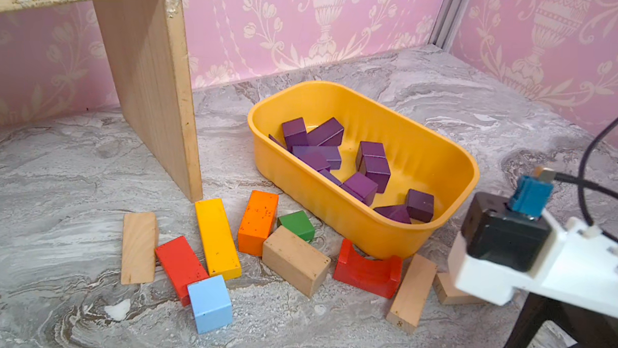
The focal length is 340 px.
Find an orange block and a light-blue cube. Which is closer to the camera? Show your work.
Orange block: at (262, 204), depth ≈ 35.4 cm
Light-blue cube: at (208, 291), depth ≈ 28.4 cm
Comparison: 28.4 < 35.4
Closer to the camera: light-blue cube
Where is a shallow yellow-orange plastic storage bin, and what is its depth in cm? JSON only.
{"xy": [432, 166], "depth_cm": 41.4}
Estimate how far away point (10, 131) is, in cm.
44.8
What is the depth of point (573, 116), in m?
0.633
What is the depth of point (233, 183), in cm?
41.6
